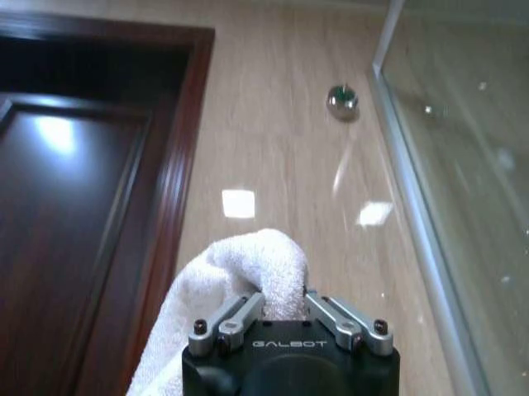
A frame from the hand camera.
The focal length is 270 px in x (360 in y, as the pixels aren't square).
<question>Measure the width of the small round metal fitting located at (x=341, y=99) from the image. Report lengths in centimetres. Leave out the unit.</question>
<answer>9.0</answer>
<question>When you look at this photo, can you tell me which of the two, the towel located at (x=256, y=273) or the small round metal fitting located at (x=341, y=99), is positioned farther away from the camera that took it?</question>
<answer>small round metal fitting</answer>
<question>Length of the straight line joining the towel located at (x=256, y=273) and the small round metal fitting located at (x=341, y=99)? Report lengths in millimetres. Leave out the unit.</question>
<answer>648</answer>
